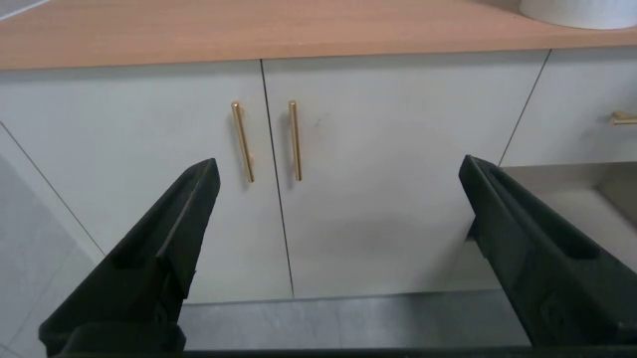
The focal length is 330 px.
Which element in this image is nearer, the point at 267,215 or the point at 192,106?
the point at 192,106

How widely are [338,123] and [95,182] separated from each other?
42.9 centimetres

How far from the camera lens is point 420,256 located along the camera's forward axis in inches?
31.07

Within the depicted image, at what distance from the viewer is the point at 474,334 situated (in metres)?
0.926

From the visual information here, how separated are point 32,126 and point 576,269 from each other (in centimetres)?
62.6

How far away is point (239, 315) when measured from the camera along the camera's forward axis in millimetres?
973

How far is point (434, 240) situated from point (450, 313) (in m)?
0.371

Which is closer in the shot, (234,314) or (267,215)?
(267,215)

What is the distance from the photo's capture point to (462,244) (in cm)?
76.6

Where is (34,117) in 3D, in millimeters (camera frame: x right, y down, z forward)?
(-412, -91, 450)

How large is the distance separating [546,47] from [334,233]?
48.4cm

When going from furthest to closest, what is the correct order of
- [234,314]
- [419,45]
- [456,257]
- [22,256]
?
[234,314]
[456,257]
[22,256]
[419,45]

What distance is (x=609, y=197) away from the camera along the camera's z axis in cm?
74.5

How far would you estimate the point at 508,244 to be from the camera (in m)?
0.092

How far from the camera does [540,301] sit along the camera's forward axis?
79 millimetres

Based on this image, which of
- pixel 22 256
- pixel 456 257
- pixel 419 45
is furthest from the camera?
pixel 456 257

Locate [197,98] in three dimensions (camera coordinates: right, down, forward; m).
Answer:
(-0.175, -0.117, 0.453)

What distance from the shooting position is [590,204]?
75.5cm

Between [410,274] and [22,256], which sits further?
[410,274]

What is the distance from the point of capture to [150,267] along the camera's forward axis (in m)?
0.076

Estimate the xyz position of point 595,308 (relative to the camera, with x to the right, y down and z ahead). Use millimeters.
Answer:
(55, 26, 63)

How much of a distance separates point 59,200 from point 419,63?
0.649m

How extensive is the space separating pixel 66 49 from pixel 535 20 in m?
0.667
